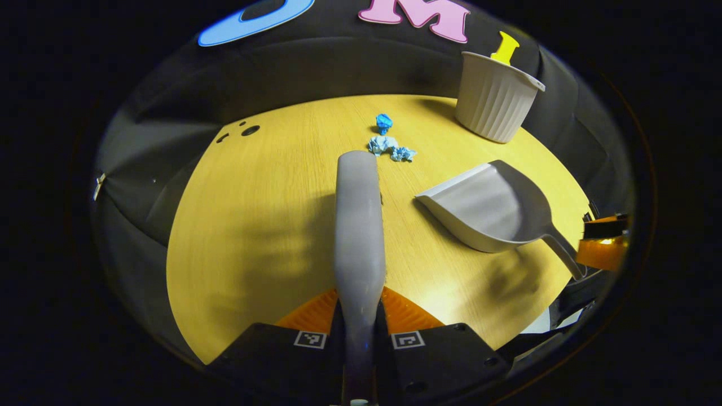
Which is nearer to us in this shot, the point at (470, 181) or the point at (444, 210)?
The point at (444, 210)

Estimate the distance that separates the point at (444, 210) and the point at (470, 181). In centimetres, please.
Around 11.3 centimetres

What is the depth value of the point at (307, 311) (centimetres)?
Around 9.5 centimetres

How far away from the viewer does the point at (440, 279) sit (centimetres)?
Around 17.0 centimetres

